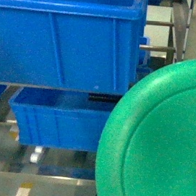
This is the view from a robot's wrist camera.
[INFO] point (50, 143) camera depth: 0.986 m
[INFO] distance between point (34, 20) and point (115, 74): 0.153 m
[INFO] direct distance point (2, 43)–point (37, 77): 0.081 m
[INFO] depth at point (149, 142): 0.065 m
[INFO] point (37, 77)-to-point (22, 118) depth gap: 0.403 m
[INFO] point (34, 20) depth estimate: 0.473 m
